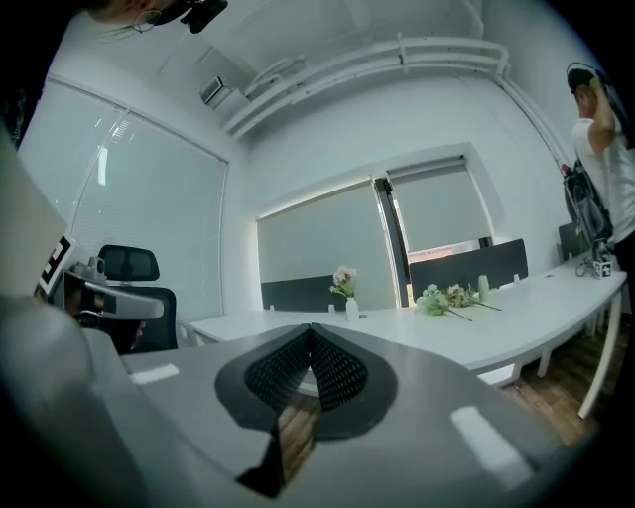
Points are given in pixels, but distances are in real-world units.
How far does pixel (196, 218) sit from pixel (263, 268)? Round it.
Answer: 0.8 m
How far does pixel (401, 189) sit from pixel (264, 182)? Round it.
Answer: 1.3 m
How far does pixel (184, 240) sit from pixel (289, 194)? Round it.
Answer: 0.9 m
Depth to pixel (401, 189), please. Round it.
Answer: 1.0 m
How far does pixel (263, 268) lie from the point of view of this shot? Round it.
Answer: 1.5 m
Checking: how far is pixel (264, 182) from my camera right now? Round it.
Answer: 1.4 m
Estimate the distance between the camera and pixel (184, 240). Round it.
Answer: 0.9 m
